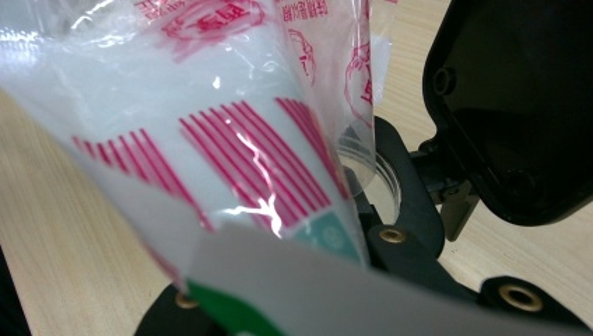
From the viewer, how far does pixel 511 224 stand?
18.4cm

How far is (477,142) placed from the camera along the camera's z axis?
101 millimetres

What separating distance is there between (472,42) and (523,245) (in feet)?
0.450

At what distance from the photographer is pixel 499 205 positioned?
9.0 cm

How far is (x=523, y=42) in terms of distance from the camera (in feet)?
0.267

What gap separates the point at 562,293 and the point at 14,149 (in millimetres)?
407

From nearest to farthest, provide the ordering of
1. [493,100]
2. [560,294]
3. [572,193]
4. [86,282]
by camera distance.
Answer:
[572,193], [493,100], [560,294], [86,282]

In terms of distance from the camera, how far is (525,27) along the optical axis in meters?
0.080

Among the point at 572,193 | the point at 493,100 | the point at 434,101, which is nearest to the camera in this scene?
the point at 572,193

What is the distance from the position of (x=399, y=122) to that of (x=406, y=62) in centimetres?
8.7

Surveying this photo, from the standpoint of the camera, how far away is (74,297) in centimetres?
17.8

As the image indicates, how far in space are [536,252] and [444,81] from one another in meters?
0.128

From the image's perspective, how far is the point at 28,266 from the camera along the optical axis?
19.3 centimetres

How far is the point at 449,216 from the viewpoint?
0.133 metres

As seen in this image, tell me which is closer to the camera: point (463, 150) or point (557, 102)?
point (557, 102)

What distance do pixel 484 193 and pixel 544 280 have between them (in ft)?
0.372

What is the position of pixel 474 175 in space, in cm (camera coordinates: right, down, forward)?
(6.0, 0.3, 10.2)

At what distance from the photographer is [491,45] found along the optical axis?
0.302ft

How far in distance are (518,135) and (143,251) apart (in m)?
0.203

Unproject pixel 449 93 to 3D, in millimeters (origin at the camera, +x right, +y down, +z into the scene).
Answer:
(57, -28, 113)

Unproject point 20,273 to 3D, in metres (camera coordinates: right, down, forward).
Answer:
(-0.174, 0.067, 0.190)

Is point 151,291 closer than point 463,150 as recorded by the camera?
No

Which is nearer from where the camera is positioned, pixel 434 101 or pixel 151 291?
pixel 434 101
